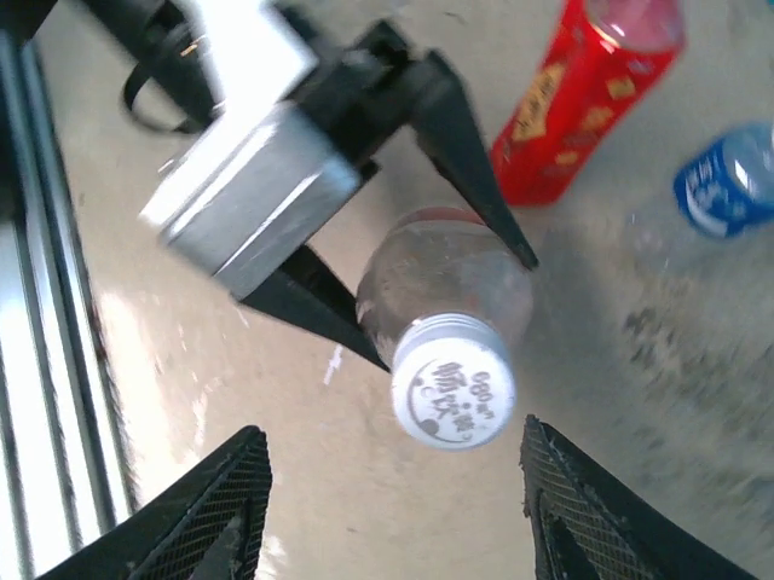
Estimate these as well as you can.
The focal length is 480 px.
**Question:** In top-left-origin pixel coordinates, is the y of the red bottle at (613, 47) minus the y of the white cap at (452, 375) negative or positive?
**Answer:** negative

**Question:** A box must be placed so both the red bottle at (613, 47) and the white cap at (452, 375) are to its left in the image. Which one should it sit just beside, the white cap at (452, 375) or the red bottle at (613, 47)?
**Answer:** the red bottle

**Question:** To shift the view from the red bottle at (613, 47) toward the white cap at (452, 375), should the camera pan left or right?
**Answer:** left

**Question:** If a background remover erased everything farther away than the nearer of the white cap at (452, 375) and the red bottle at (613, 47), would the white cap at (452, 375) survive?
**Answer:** yes

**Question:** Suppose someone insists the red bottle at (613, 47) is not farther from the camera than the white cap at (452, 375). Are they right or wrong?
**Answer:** wrong

